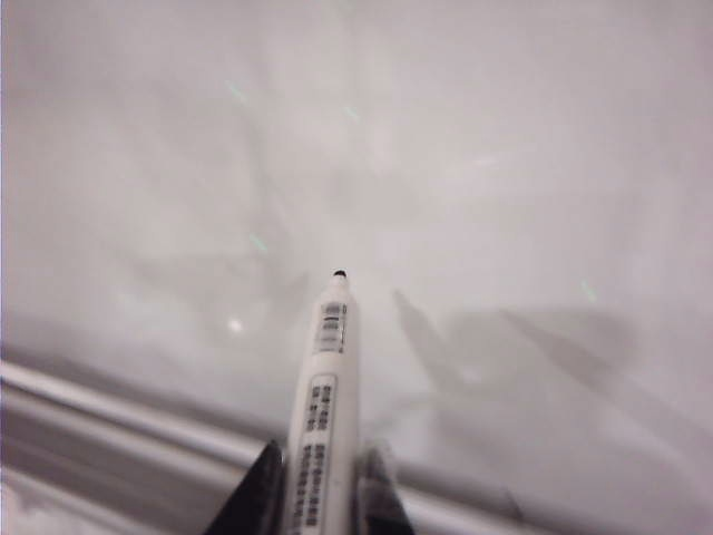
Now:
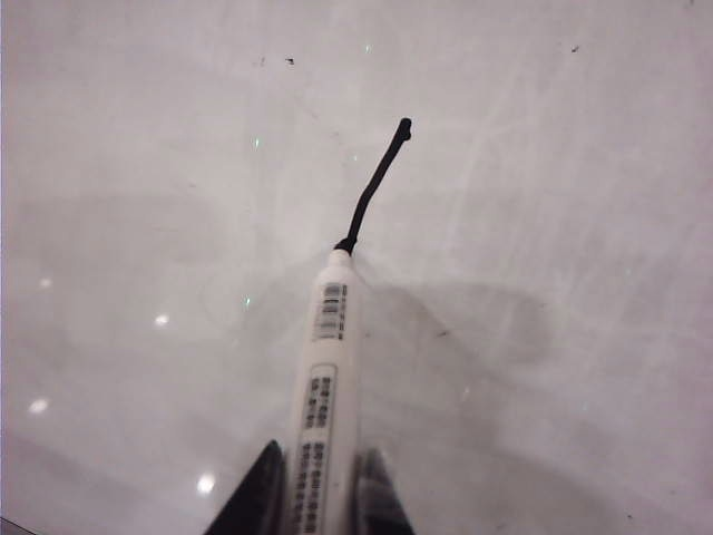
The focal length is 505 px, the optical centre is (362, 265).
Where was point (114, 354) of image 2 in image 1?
[41, 157]
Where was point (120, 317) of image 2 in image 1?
[37, 122]
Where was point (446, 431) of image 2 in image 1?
[245, 140]
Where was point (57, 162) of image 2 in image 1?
out of view
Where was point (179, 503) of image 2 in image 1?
[112, 277]
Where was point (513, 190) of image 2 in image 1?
out of view
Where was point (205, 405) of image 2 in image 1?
[103, 178]
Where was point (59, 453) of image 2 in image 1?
[32, 262]
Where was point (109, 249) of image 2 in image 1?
[18, 67]
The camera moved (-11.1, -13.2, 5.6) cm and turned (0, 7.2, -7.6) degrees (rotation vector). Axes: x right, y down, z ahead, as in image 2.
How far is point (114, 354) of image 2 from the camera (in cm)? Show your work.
In image 1: (41, 157)
Lens distortion: small
Without the rotation = (41, 157) rotated by (0, -7.2, 7.6) degrees = (-37, 97)
Shift in y = 97 − 354 = -257 px
Pixels from centre = 97 − 265 = -168 px
Depth = (focal length × move down − pixels from centre × move ahead) / shift = (505 × (-13.2) − (-168) × 5.6) / (-257) = (-6666 − (-940.8)) / (-257) = -5725.2 / (-257) = 22.3 cm
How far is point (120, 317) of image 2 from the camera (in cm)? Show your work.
In image 1: (37, 122)
Lens distortion: small
Without the rotation = (37, 122) rotated by (0, -7.2, 7.6) degrees = (-36, 58)
Shift in y = 58 − 317 = -259 px
Pixels from centre = 58 − 265 = -207 px
Depth = (focal length × move down − pixels from centre × move ahead) / shift = (505 × (-13.2) − (-207) × 5.6) / (-259) = (-6666 − (-1159.2)) / (-259) = -5506.8 / (-259) = 21.3 cm
